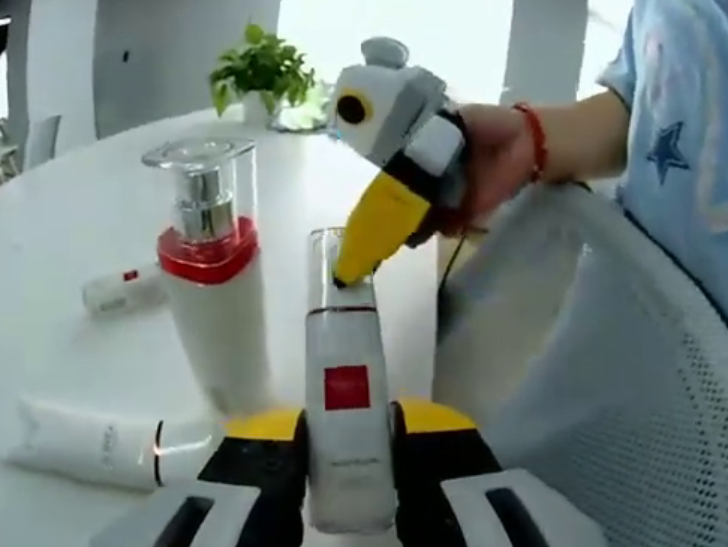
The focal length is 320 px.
So how far away from us is the point at 319,183 in this picture? In cm, please. -> 54.1
What's the depth to the point at 465,120? In cm, please. -> 18.3
Estimate how far the point at 319,183 lies from the point at 414,92 in the physical scene. In cm, please. -> 39.0
Where along the depth axis is the point at 414,92, counting from the camera? In cm, please. -> 17.1
I'd like the distance from the camera to the point at 81,170. In cm, please. -> 52.4
What's the depth to the point at 480,351? In cm, please. -> 23.9
How much distance separates the camera from the point at 213,328? In cm, please. -> 12.5
Please tell me the depth of the point at 292,312 as seen from the camera. In cm, please. -> 27.1
